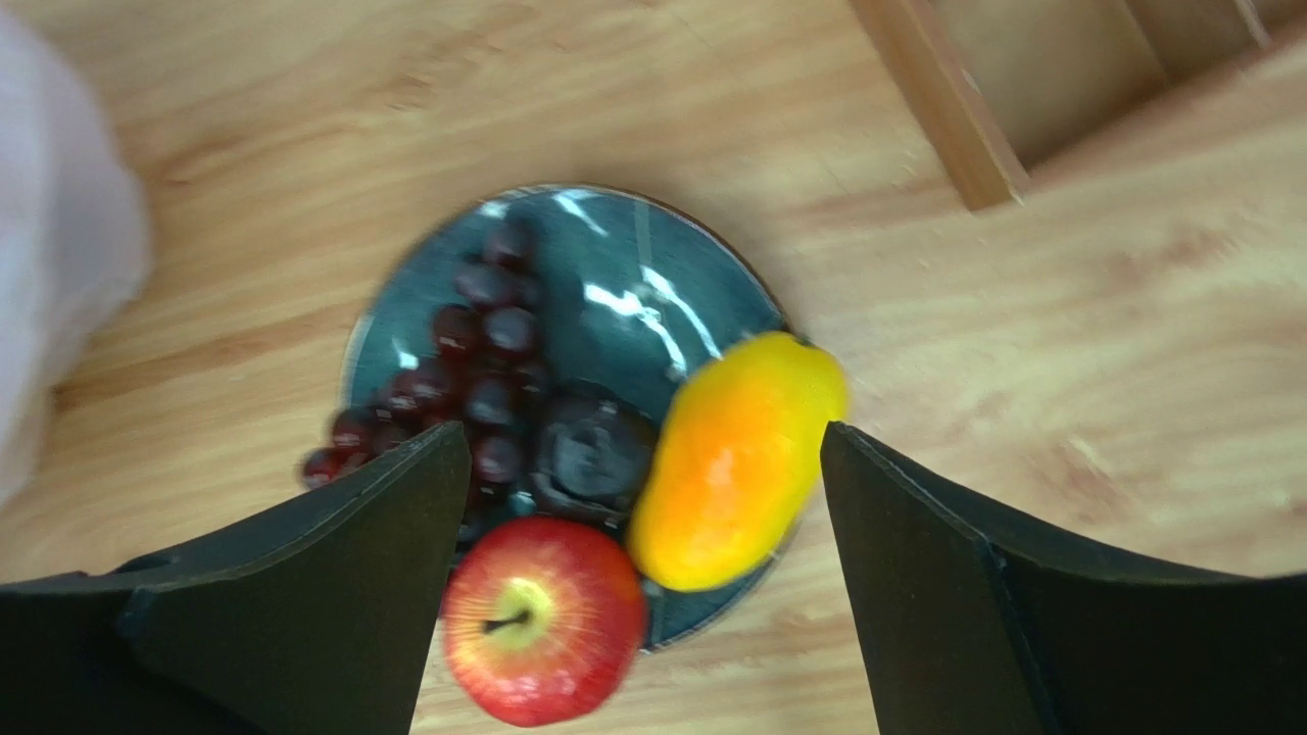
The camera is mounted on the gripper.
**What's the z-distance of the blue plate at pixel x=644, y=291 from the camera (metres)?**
The camera is 0.291 metres from the blue plate at pixel x=644, y=291.

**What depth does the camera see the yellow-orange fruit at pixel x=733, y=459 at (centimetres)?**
23.5 centimetres or so.

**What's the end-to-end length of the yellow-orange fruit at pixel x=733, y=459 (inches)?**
My estimate is 4.2 inches.

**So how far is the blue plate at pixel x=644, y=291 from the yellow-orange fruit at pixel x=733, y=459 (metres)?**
Around 0.093 metres.

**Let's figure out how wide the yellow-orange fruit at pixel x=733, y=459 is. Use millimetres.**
Best guess: 60 millimetres.

